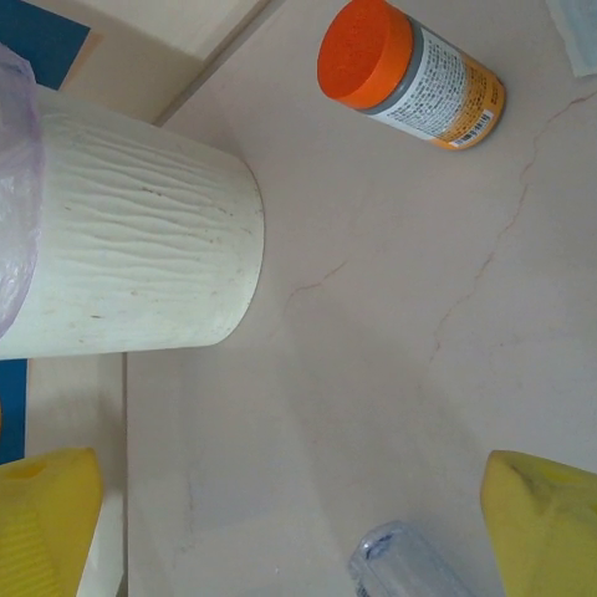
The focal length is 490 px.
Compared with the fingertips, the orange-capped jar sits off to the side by 45 millimeters to the right.
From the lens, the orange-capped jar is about 234 millimeters away.
